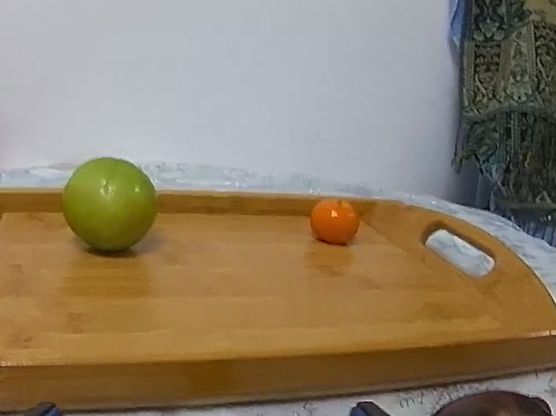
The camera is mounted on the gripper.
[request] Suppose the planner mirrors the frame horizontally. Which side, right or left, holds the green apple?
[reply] right
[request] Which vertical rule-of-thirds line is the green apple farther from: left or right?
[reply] right
